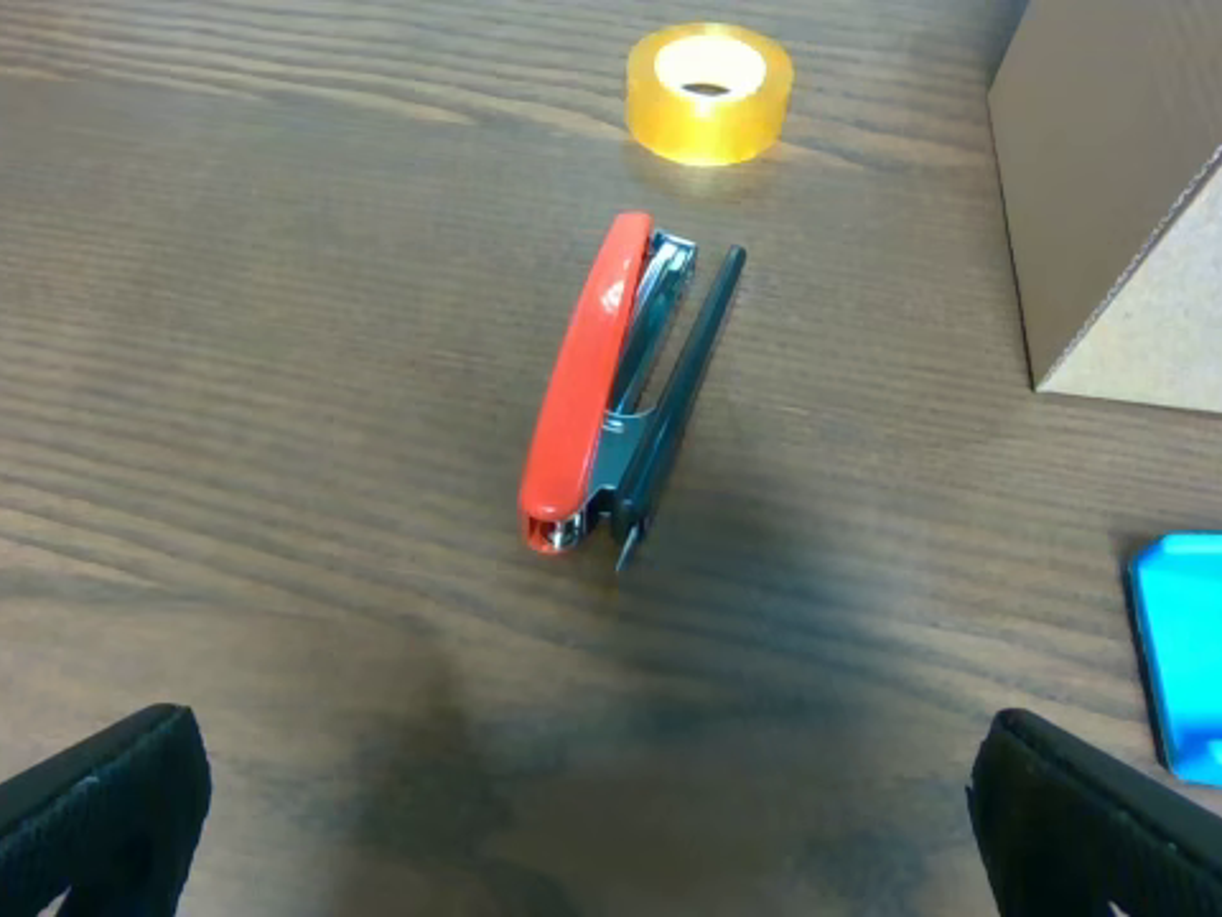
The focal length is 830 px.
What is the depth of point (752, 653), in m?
0.190
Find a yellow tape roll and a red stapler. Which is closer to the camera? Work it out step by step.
Yellow tape roll: pixel (711, 72), depth ≈ 28.2 cm
Red stapler: pixel (604, 449), depth ≈ 19.7 cm
Compare the depths: 19.7 < 28.2
Closer: red stapler
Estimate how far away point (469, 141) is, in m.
0.282
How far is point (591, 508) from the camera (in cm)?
19.6
